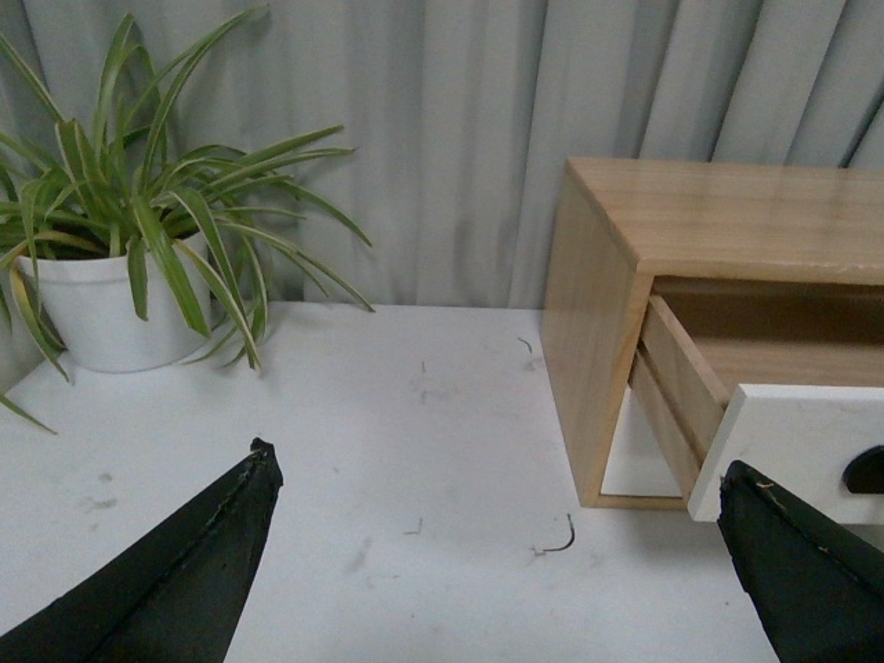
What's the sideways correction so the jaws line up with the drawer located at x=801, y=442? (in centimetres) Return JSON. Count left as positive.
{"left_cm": -15.0}

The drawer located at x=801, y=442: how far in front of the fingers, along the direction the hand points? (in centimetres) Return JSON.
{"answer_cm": 10.9}

